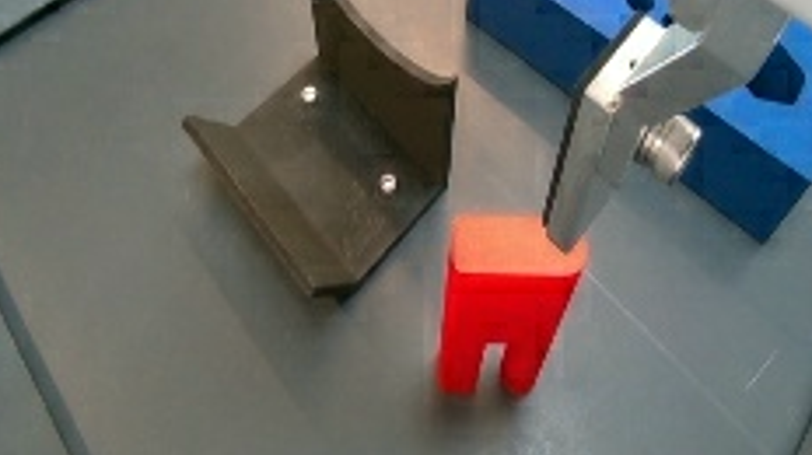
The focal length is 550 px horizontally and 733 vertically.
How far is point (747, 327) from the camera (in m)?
0.307
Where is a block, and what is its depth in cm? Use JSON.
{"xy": [509, 285], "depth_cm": 21.2}
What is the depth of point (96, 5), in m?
0.416
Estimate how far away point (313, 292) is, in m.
0.274
